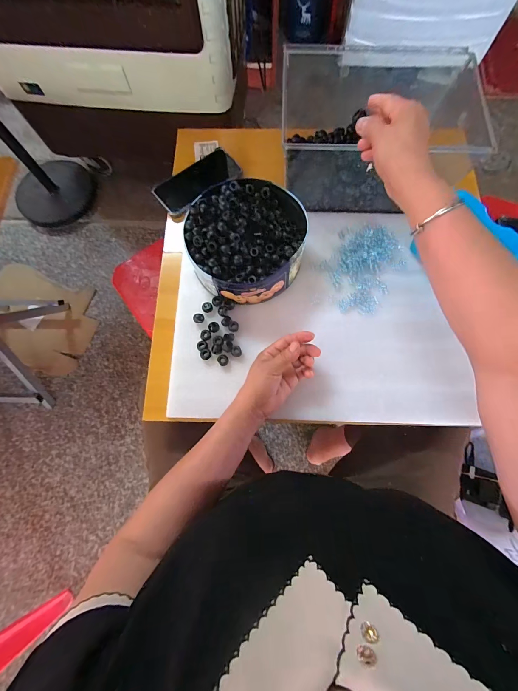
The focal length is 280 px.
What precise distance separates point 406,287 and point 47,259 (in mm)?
1292

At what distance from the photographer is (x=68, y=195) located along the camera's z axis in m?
1.119

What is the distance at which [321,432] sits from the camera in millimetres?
846

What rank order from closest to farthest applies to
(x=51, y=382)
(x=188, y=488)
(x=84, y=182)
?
(x=188, y=488), (x=51, y=382), (x=84, y=182)

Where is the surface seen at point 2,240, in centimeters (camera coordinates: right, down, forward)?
(-106.0, -43.5, 116.6)

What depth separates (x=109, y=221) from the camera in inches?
45.41

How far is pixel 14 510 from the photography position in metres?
0.877

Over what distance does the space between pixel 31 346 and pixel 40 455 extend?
0.377 meters

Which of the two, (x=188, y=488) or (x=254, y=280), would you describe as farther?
(x=254, y=280)

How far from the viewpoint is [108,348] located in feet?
3.309

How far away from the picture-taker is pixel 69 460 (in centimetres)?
90.4

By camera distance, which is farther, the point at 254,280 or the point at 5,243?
the point at 5,243

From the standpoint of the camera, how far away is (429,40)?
132.6cm

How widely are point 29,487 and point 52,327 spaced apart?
534 mm

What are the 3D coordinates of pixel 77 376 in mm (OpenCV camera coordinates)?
(-630, 107, 977)

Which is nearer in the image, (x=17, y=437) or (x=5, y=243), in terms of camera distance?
(x=17, y=437)

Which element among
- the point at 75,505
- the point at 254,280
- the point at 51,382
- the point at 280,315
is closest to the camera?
the point at 254,280

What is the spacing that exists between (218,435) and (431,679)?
0.911 feet

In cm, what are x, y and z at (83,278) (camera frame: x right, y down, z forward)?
(-67.9, -26.0, 108.8)

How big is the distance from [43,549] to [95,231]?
3.665 ft

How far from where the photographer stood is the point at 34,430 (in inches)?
36.83

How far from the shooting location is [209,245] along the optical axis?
1.403 feet

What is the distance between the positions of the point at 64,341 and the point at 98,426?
33.9 cm
